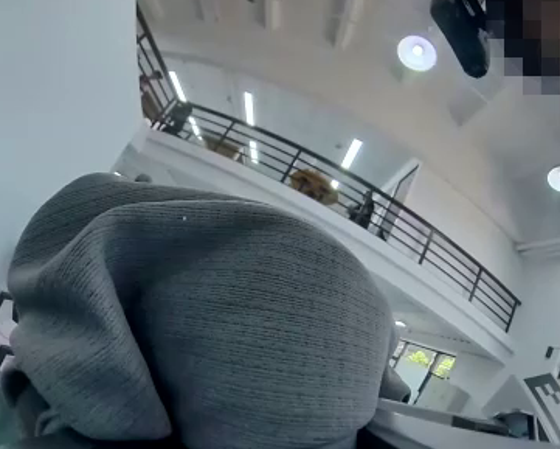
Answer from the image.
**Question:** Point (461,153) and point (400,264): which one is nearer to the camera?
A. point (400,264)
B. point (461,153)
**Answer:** A. point (400,264)

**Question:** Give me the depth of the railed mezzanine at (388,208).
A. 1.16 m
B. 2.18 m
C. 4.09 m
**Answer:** C. 4.09 m

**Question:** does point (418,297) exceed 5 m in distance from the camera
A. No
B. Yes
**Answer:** A. No

